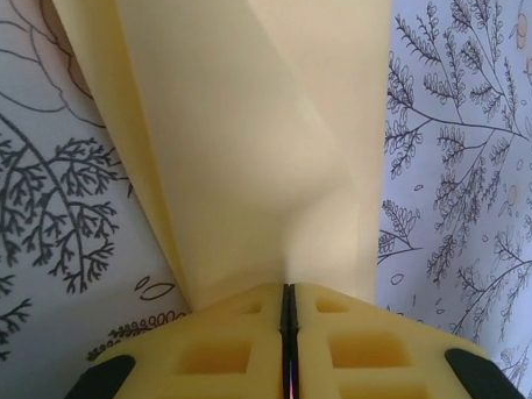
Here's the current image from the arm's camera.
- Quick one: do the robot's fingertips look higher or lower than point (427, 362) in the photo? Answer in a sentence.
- The robot's fingertips are higher in the photo.
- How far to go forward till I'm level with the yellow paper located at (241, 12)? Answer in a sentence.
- Only counting the approach direction, the yellow paper located at (241, 12) is forward of the fingertip plane by 0.014 meters.
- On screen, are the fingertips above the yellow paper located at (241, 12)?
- No.
